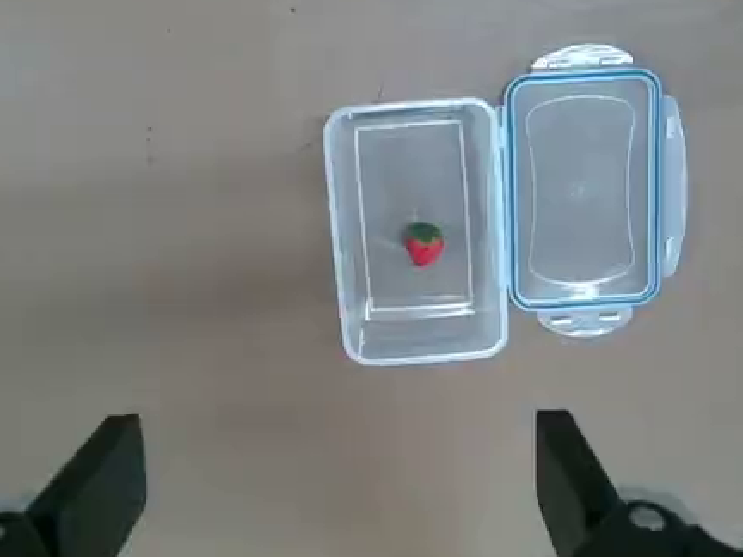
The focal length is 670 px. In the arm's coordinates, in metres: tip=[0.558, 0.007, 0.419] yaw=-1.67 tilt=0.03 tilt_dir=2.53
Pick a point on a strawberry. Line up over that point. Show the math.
Strawberry: pixel (422, 244)
Going straight down, the gripper lands at: (380, 179)
Error right in the picture: about 0.034 m
Error up in the picture: about -0.051 m
Picture right, in the arm's axes = (cos(yaw), sin(yaw)) = (cos(-1.67), sin(-1.67)) = (-0.099, -0.995)
Picture up, in the arm's axes = (-sin(yaw), cos(yaw)) = (0.995, -0.099)
Move = error right * picture right + error up * picture up = 0.034 * (-0.099, -0.995) + (-0.051) * (0.995, -0.099) = (-0.054, -0.029) m
Target = tip + move = (0.558, 0.007) + (-0.054, -0.029) = (0.504, -0.022) m
Distance to move = sqrt((-0.054)^2 + (-0.029)^2) = 0.061 m
Already lined up (within 0.02 m)? 0.061 >= 0.02, so no
